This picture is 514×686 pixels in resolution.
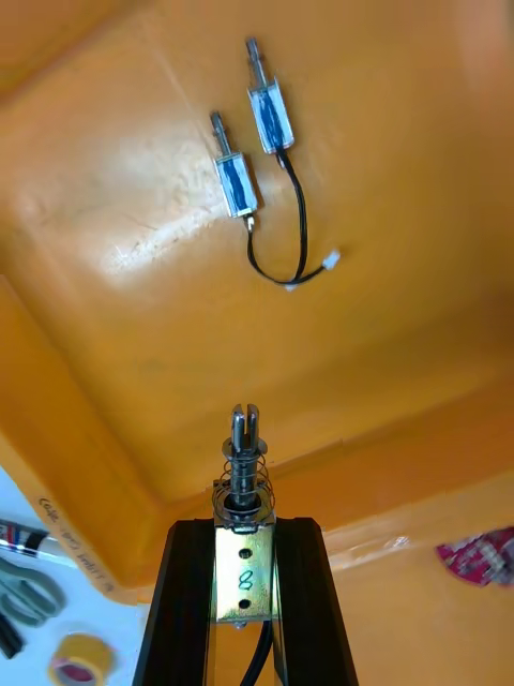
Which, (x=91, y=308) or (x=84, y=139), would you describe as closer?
(x=84, y=139)

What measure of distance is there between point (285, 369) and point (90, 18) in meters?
0.209

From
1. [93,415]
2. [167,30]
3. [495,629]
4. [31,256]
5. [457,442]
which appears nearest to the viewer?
[167,30]

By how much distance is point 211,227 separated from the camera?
23.6 centimetres

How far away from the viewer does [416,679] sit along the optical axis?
33.6 cm

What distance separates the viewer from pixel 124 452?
29.5cm

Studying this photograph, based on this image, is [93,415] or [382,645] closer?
[93,415]

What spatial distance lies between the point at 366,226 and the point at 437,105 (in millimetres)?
65

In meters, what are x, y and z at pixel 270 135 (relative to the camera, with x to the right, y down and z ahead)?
(0.012, -0.096, 0.205)

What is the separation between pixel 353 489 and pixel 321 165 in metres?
0.176

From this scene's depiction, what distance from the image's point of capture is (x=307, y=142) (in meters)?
0.215

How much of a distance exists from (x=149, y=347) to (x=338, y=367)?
118mm

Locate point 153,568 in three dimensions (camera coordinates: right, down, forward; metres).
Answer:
(-0.057, 0.145, 0.257)

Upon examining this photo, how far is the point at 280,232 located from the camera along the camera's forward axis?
0.763ft

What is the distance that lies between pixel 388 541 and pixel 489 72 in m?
0.235

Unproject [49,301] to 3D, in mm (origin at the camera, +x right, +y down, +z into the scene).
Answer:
(-123, -19, 262)

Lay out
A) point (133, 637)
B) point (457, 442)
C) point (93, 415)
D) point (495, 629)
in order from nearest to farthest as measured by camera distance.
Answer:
point (457, 442)
point (93, 415)
point (495, 629)
point (133, 637)

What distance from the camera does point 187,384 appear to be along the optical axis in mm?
271

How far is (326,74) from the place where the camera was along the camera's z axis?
0.671 feet

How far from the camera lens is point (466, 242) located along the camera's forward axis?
223mm

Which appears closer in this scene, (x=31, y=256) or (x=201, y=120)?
(x=201, y=120)

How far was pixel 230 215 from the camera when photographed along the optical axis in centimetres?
23.2

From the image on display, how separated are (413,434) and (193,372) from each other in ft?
0.456
